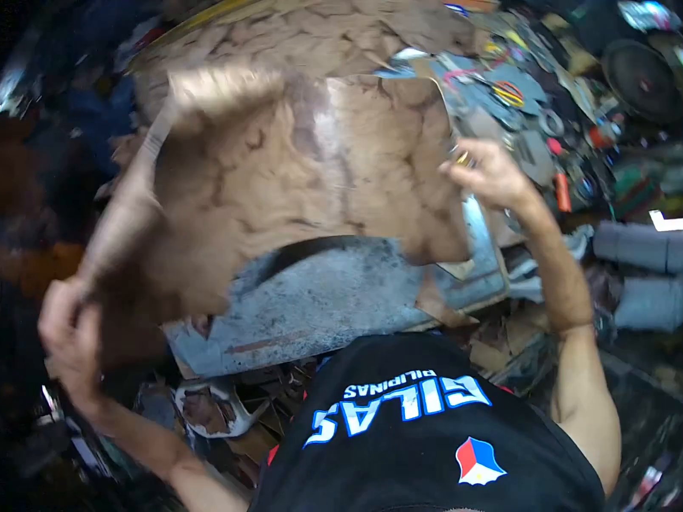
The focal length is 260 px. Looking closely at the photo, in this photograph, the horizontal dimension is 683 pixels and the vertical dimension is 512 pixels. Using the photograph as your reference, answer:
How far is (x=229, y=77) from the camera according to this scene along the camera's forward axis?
0.237m

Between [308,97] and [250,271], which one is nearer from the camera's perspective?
[308,97]

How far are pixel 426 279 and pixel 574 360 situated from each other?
0.351 meters

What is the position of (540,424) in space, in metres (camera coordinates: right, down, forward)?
(0.187, 0.164, 0.157)

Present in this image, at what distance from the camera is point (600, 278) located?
1.036m

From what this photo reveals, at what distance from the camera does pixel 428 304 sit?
1.709 feet

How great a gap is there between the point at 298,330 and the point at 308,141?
37.8cm

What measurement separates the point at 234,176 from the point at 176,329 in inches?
18.07

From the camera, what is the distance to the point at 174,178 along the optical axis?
24.2 centimetres

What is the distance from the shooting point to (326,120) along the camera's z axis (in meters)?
0.402

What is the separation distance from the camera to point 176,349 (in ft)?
1.839

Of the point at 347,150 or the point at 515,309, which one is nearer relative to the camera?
the point at 347,150

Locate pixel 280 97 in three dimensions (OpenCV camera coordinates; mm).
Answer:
(-96, -237, 337)

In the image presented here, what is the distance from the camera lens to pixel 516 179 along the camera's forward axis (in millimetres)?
236

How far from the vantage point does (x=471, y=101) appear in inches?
22.00

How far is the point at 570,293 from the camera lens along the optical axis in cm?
24.4

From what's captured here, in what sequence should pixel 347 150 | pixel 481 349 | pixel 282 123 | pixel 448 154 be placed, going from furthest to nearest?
1. pixel 481 349
2. pixel 347 150
3. pixel 282 123
4. pixel 448 154

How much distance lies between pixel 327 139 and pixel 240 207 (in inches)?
7.18

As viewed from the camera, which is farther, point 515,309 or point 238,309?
point 515,309

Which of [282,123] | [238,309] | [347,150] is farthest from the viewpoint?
[238,309]

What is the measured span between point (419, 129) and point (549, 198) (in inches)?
21.39

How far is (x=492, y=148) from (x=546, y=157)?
464 millimetres

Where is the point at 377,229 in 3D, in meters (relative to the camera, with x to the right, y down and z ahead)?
(0.062, -0.045, 0.447)
